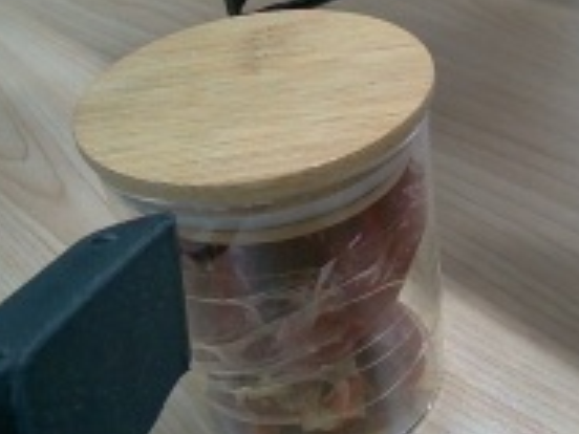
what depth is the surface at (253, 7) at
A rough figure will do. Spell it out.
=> Forty centimetres.
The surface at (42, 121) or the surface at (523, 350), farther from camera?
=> The surface at (42, 121).
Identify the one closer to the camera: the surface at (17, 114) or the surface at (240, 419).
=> The surface at (240, 419).
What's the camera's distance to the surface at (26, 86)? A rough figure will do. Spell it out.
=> Thirty-six centimetres.
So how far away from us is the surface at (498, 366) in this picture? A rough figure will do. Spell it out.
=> Seventeen centimetres.
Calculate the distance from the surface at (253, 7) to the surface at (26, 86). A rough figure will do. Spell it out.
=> Thirteen centimetres.
